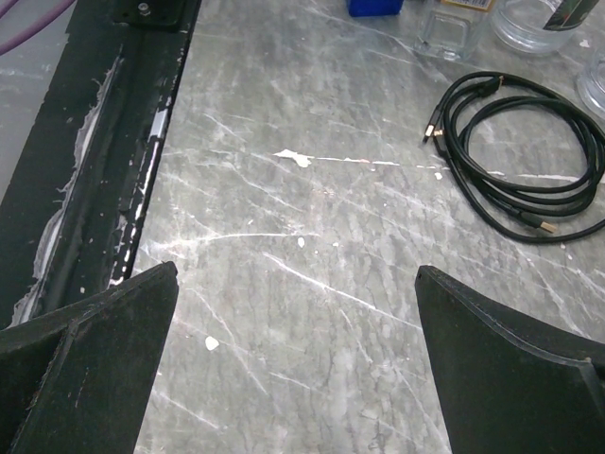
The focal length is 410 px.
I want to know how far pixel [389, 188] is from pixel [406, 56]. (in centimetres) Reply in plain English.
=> Best guess: 16.5 centimetres.
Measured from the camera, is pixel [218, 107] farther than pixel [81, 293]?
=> yes
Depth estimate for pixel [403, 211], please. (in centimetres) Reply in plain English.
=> Depth: 35.9 centimetres.
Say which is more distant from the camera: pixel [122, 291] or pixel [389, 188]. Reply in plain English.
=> I think pixel [389, 188].
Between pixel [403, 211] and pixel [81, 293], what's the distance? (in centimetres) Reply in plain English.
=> Best guess: 27.2 centimetres.
